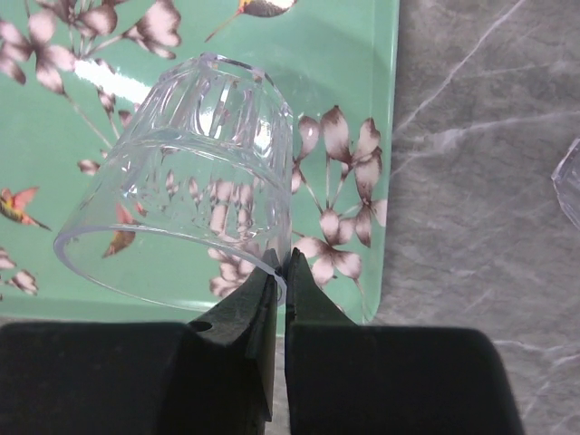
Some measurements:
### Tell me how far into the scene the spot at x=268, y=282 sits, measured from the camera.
10.6 centimetres.

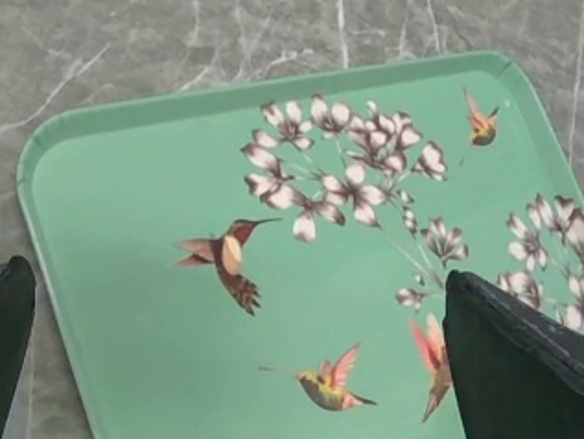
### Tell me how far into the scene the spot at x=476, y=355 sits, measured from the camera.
12.8 centimetres.

